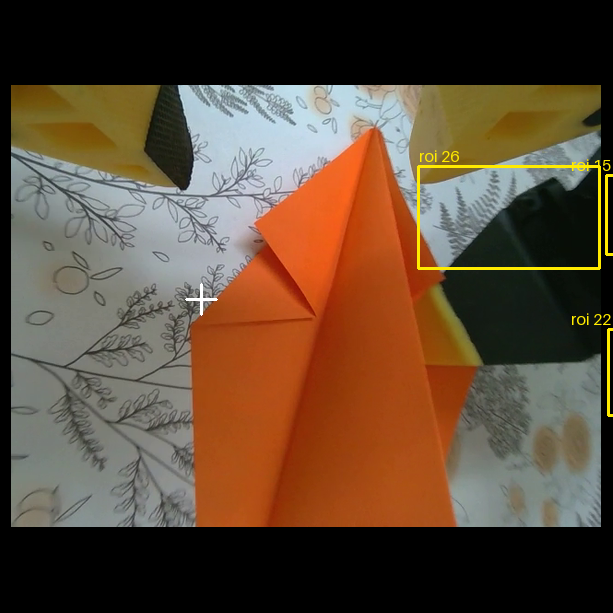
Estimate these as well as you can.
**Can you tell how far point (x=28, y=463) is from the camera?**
100 mm

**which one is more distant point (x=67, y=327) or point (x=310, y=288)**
point (x=310, y=288)

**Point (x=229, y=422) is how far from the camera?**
127 mm

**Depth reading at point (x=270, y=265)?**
141 mm

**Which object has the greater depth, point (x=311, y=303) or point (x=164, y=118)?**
point (x=311, y=303)

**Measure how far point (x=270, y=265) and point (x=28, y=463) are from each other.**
97 mm

